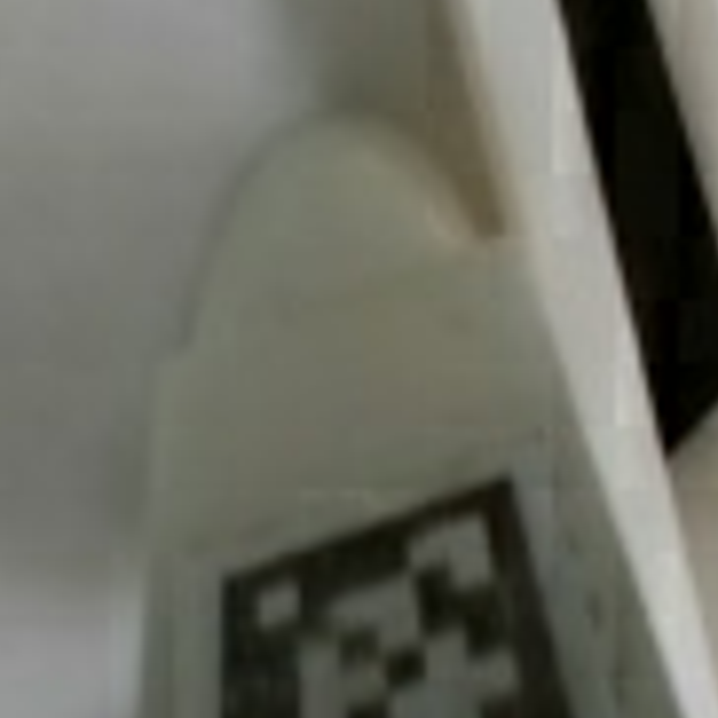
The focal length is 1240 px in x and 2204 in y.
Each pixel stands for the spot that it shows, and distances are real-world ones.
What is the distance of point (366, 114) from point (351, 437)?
4.6cm

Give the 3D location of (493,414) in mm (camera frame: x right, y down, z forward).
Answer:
(9, 2, 84)

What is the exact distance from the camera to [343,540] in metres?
0.078

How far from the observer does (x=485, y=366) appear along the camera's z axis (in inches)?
3.46

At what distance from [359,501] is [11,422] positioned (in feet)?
0.206

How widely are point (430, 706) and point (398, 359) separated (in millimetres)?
27

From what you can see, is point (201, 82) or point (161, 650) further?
point (201, 82)

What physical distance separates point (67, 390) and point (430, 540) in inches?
2.61

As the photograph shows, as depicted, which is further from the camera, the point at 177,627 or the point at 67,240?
the point at 67,240

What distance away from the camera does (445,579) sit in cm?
7.3

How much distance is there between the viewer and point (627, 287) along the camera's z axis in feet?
0.447

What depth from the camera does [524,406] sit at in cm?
8.3

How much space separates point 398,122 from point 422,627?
0.061m

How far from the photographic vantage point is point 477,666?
2.64 inches

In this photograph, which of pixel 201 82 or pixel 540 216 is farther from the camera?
pixel 201 82

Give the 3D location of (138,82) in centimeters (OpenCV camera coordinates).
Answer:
(-2.2, -1.5, 12.7)

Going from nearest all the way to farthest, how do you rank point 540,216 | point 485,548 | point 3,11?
point 485,548, point 540,216, point 3,11

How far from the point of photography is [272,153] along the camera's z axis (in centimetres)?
12.9

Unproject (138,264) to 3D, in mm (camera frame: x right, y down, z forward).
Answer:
(-23, -5, 130)

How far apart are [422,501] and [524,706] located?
1.6 cm

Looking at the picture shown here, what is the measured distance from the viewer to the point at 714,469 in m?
0.134

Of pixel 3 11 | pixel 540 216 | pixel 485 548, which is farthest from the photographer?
pixel 3 11

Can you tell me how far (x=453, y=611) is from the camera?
0.071 meters
